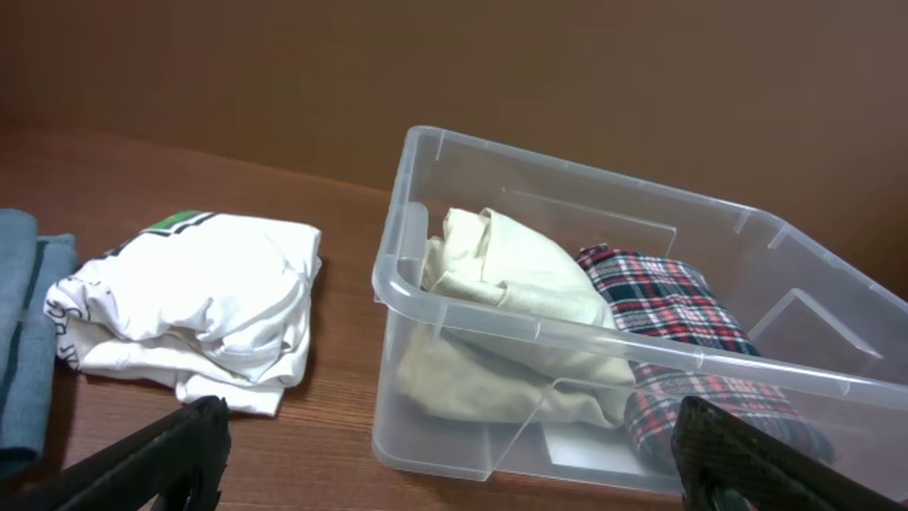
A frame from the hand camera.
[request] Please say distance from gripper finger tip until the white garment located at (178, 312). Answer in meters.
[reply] The white garment located at (178, 312) is 0.246 m away.
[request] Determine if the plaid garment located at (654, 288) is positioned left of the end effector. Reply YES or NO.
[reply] NO
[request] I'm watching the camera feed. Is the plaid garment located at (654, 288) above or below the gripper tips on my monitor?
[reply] The plaid garment located at (654, 288) appears above the gripper tips in the camera image.
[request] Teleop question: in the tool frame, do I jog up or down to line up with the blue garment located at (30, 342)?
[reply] In the gripper frame, the vertical direction toward the blue garment located at (30, 342) is down.
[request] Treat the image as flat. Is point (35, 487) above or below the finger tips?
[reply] Point (35, 487) appears below the finger tips in the image.
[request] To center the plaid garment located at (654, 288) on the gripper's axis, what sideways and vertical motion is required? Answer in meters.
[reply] In the gripper's own frame, pointing the fingers straight at the plaid garment located at (654, 288) calls for a shift of 0.175 m to the right and 0.131 m down.
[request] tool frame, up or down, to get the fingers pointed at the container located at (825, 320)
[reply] For pointing at the container located at (825, 320), the required vertical shift in the gripper frame is down.
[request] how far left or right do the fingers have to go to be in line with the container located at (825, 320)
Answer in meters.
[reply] Approximately 0.313 m to the right.
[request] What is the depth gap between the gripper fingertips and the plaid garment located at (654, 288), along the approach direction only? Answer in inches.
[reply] Around 11.0 in to go.
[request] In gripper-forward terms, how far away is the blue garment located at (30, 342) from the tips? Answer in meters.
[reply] Still 0.133 m.
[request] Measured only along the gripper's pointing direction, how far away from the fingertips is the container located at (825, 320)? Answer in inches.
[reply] That'd be 10.0 in.
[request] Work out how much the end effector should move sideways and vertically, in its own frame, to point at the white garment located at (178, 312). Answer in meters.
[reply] Aligning the claw with the white garment located at (178, 312) in the tool frame takes 0.167 m to the left and 0.080 m down.
